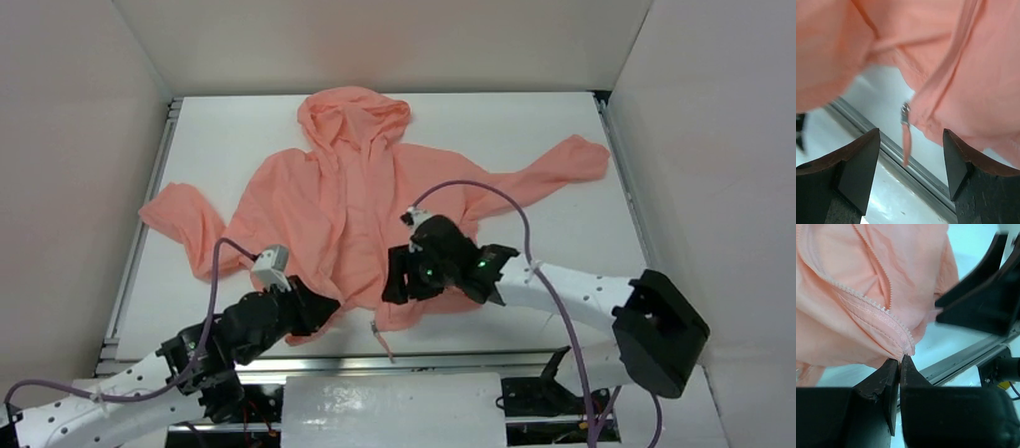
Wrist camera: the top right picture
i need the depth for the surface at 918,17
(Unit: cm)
I'd estimate 18.3 centimetres.
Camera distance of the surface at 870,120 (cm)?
It's 28.2 centimetres away.
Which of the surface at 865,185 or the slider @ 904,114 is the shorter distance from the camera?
The surface at 865,185 is the nearer one.
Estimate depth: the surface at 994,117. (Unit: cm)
Approximately 16.0 centimetres.
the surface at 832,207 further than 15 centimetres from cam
No.
